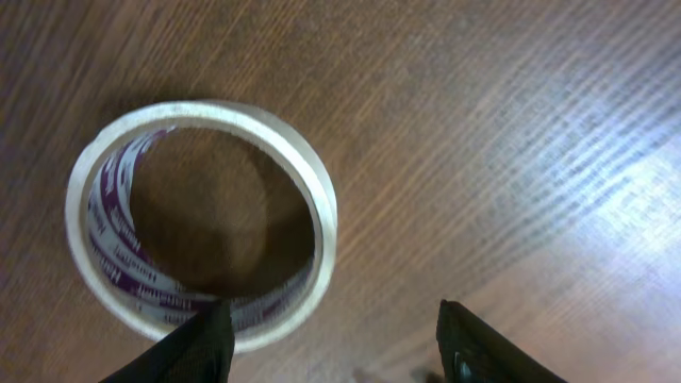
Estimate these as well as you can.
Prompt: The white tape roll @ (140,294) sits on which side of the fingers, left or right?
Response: Left

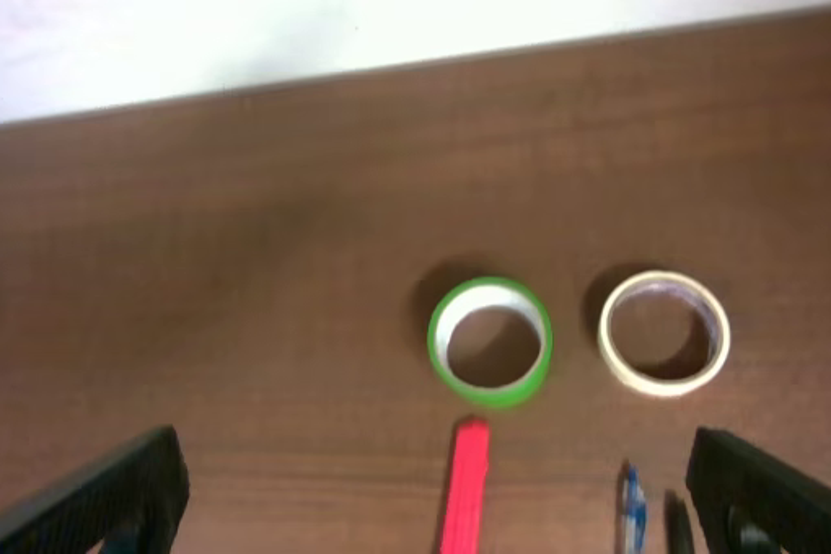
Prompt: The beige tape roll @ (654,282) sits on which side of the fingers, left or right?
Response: Right

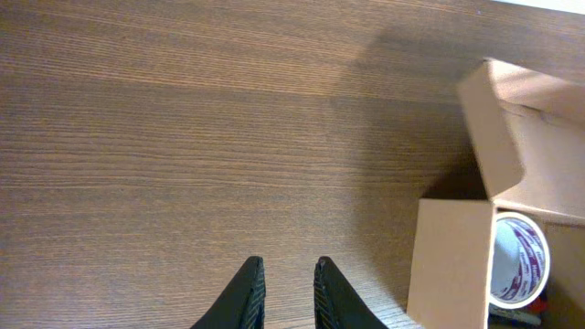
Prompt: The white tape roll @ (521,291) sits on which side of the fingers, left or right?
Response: Right

